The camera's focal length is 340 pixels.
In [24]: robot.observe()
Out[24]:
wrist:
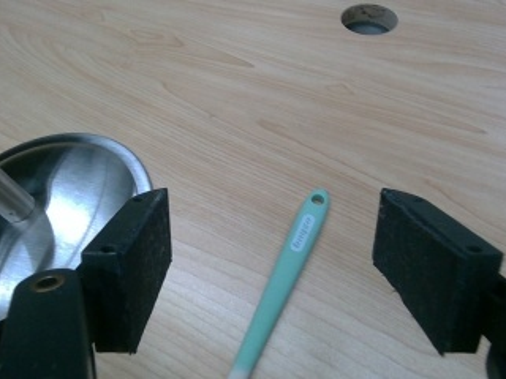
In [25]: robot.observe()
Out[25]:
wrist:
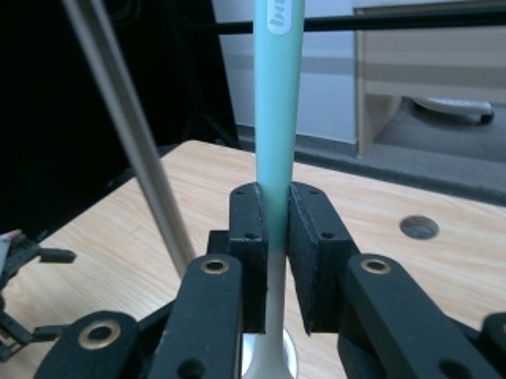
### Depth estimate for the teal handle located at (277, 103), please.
8.8 cm

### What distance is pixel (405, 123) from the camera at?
183.6 cm

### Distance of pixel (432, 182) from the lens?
142.3 cm

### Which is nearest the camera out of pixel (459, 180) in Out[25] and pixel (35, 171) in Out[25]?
pixel (35, 171) in Out[25]

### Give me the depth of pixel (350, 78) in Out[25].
146.3 cm

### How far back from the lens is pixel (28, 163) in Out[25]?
117.8 cm

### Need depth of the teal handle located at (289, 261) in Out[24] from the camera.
18.4 cm

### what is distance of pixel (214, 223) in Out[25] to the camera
56.5 cm

